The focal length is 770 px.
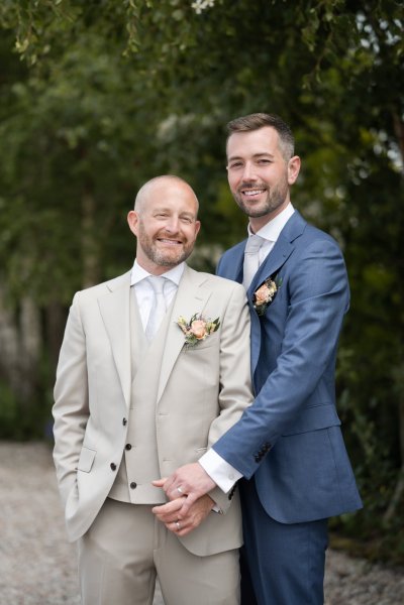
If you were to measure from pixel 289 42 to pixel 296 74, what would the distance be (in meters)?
0.45

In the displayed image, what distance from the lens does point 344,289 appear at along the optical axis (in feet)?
9.14

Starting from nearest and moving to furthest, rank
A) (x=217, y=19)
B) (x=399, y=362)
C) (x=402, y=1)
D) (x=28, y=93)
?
(x=402, y=1)
(x=217, y=19)
(x=399, y=362)
(x=28, y=93)

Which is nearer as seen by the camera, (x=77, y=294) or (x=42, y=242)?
(x=77, y=294)

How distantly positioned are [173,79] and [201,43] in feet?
2.57

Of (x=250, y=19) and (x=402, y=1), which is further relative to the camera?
(x=250, y=19)

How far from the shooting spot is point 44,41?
4805 millimetres

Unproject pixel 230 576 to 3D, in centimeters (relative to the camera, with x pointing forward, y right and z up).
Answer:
(275, 10, -98)

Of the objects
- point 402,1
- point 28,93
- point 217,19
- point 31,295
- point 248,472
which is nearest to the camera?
point 248,472

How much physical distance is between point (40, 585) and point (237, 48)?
3.90m

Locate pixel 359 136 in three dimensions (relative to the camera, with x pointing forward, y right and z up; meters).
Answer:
(5.97, 1.22, 1.29)

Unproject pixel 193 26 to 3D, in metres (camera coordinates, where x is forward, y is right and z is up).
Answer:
(4.15, -0.05, 1.49)

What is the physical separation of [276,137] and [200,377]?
37.4 inches

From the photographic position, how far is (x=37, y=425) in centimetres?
1264

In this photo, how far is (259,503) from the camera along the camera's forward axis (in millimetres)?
2799

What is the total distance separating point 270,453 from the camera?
9.30 ft

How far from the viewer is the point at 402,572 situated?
5137mm

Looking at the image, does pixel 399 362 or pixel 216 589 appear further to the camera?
pixel 399 362

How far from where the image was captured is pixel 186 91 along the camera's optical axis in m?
6.54

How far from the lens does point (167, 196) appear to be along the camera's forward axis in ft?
9.12

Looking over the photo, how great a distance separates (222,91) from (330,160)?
1.71m

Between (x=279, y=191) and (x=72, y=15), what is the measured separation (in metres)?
1.55

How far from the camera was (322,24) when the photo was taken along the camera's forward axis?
3975 millimetres
